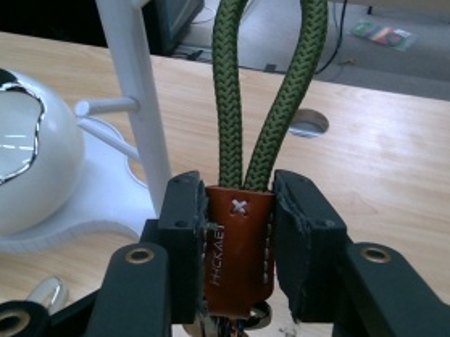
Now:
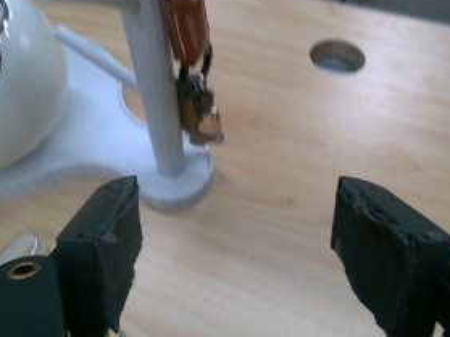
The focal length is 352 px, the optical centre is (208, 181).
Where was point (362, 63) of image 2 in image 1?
[326, 127]
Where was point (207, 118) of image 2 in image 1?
hidden
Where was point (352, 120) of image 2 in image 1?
[318, 174]
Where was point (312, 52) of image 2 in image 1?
hidden
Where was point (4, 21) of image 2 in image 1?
[41, 115]
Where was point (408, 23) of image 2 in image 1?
[364, 92]
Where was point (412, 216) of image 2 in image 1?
on the gripper
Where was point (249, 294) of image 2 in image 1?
hidden
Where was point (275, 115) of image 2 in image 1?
hidden
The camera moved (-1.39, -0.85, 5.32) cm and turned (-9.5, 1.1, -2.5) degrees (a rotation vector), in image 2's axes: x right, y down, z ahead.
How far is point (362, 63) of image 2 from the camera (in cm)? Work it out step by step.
Match in image 1: (326, 127)
Lens distortion: small
Corrected for the turn = (326, 127) rotated by (9.5, -1.1, 2.5) degrees = (327, 71)
Parallax in x = 327 − 362 = -35 px
Pixels from centre = 327 − 208 = 119 px
Depth = (focal length × move right − pixels from centre × move ahead) / parallax = (352 × (-1.39) − 119 × 5.32) / (-35) = (-489.28 − 633.08) / (-35) = -1122.36 / (-35) = 32.1 cm
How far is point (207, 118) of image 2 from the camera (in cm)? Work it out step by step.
Match in image 1: hidden, so can't triangulate
Estimated depth ≈ 21.1 cm
